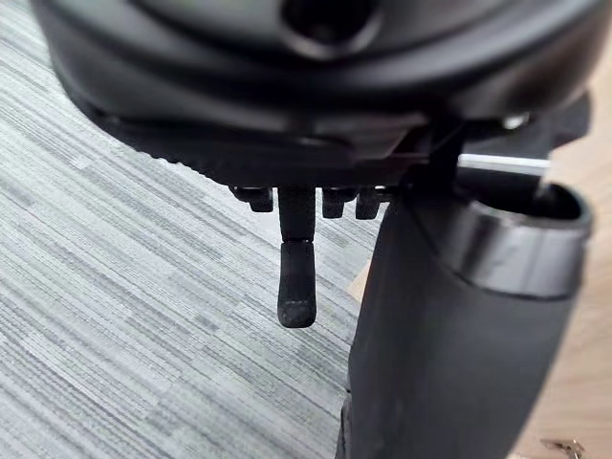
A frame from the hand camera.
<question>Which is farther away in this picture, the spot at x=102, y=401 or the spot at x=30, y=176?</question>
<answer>The spot at x=30, y=176 is farther.</answer>
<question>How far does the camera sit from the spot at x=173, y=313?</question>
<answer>Roughly 53.9 centimetres.</answer>
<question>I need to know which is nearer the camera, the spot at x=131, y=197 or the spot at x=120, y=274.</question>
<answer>The spot at x=120, y=274, it seems.</answer>
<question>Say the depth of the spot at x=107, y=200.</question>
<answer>It's roughly 61.8 centimetres from the lens.</answer>
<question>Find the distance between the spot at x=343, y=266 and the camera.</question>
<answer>The depth is 68.3 centimetres.</answer>
